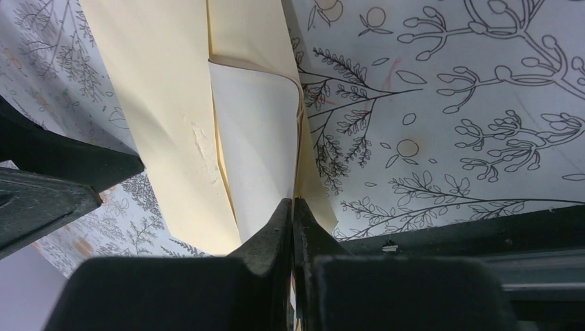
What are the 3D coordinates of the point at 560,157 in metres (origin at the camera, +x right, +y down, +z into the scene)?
(0.096, -0.004, 0.106)

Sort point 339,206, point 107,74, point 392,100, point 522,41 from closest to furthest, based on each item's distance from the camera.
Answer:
point 522,41 → point 392,100 → point 339,206 → point 107,74

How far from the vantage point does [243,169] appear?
6.86 inches

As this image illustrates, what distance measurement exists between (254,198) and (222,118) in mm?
50

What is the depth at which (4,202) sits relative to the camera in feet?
0.469

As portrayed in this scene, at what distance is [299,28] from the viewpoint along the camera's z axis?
122 mm

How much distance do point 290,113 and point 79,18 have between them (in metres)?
0.145

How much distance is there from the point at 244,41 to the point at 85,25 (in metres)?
0.114

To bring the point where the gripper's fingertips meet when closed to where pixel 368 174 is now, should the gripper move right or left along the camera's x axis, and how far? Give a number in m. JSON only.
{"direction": "right", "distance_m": 0.036}

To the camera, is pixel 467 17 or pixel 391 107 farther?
pixel 391 107

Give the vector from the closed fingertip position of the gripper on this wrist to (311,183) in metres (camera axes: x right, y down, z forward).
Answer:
(0.009, -0.011, 0.010)

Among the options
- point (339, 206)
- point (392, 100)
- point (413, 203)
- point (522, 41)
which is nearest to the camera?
point (522, 41)

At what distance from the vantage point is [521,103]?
0.103 meters

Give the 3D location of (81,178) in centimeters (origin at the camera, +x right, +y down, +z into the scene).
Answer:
(-16.3, 0.7, 22.5)

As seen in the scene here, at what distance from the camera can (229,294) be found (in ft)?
0.102

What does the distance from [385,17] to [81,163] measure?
23.1cm

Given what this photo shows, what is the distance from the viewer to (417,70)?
0.366 feet

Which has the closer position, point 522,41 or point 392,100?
point 522,41

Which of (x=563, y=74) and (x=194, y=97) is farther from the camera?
(x=194, y=97)

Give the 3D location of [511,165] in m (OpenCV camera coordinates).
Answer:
(0.084, -0.001, 0.115)

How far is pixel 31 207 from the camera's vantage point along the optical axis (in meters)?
0.146

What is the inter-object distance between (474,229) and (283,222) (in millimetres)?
97

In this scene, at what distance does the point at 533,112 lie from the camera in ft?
0.336

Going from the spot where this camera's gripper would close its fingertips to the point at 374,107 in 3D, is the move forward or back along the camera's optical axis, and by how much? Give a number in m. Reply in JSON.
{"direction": "back", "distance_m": 0.023}

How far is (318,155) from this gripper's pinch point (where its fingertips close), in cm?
2.9

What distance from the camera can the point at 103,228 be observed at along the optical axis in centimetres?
35.7
